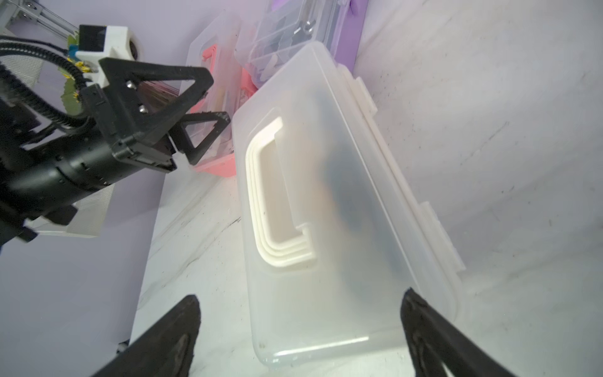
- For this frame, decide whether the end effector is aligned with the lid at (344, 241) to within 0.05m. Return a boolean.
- True
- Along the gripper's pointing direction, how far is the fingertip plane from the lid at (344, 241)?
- Something like 0.054m.
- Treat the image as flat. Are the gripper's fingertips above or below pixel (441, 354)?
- In the image, the gripper's fingertips are above pixel (441, 354).
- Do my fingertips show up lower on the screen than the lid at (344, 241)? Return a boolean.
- True.
